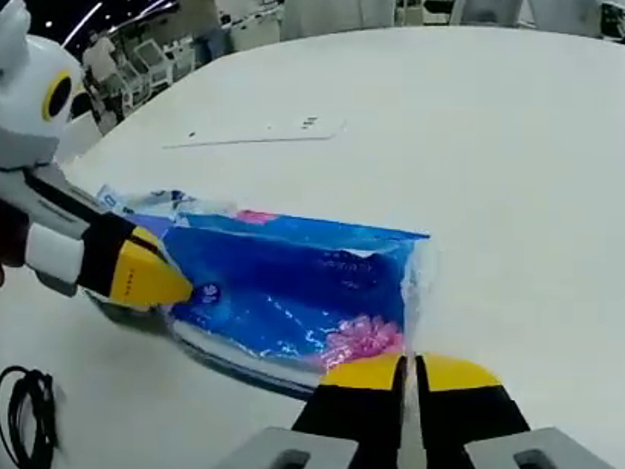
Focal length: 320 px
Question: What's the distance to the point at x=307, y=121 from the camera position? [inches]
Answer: 14.7 in.

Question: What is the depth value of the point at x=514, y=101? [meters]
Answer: 0.308 m.

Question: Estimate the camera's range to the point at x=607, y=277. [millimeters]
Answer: 136 mm.

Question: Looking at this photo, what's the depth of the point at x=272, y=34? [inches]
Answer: 129.1 in.

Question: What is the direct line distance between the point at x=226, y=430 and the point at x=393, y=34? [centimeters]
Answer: 83.2 cm.

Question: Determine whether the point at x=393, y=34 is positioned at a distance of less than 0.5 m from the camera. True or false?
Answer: False.

